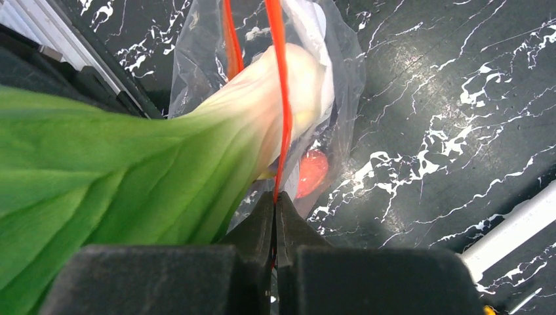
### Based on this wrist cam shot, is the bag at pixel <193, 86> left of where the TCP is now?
yes

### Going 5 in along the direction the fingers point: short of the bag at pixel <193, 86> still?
yes

